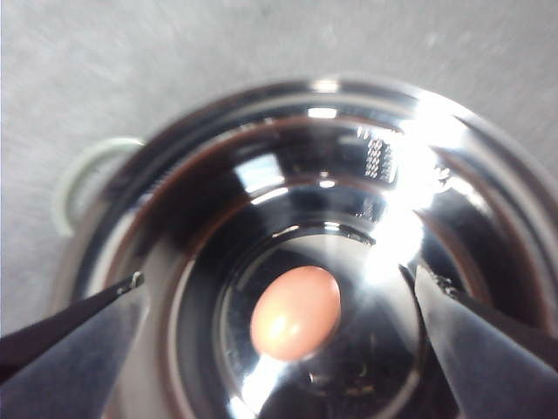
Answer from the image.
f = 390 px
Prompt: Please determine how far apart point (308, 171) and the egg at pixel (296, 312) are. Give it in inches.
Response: 3.3

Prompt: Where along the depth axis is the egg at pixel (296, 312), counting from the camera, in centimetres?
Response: 20.7

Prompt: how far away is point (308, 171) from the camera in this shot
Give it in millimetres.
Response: 240

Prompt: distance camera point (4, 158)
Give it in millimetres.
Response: 395

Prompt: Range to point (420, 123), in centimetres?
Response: 18.0

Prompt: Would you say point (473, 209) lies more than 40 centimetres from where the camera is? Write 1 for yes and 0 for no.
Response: 0

